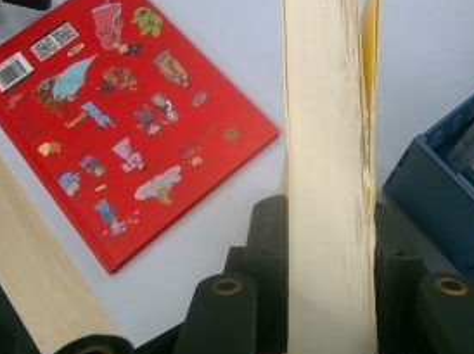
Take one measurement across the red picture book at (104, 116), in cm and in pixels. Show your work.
Physical span ≈ 17.3 cm
Edge pixels: (37, 173), (192, 43)
Span in the image = sqrt((192 - 37)^2 + (173 - 43)^2) = 202 px
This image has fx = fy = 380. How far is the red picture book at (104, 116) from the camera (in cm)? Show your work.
Distance = focal length * physical span / span in the image = 380 * 17.3 / 202 = 32.5 cm
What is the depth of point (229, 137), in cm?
31.0
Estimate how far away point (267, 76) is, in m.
0.336
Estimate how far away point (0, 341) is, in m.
0.376
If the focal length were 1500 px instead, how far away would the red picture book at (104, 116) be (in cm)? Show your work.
Distance = focal length * physical span / span in the image = 1500 * 17.3 / 202 = 128.5 cm
